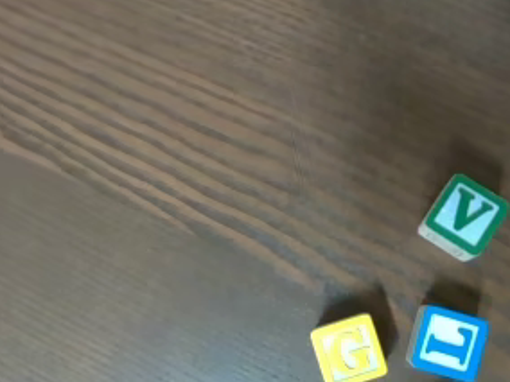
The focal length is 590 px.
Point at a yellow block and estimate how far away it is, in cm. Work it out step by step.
Pixel: (345, 339)
Opposite edges: (317, 361), (379, 342)
Span in pixels = √((379 - 317)² + (361 - 342)²) = 65 px
True span ≈ 3.0 cm
Depth = focal length · true span / span in pixels = 590 · 3.0 / 65 = 27.2 cm
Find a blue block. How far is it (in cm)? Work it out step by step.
Pixel: (448, 339)
Opposite edges: (414, 334), (481, 352)
Span in pixels = √((481 - 414)² + (352 - 334)²) = 69 px
True span ≈ 3.2 cm
Depth = focal length · true span / span in pixels = 590 · 3.2 / 69 = 27.4 cm
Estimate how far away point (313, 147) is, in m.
0.313
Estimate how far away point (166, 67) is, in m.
0.323
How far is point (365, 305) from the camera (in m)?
0.306
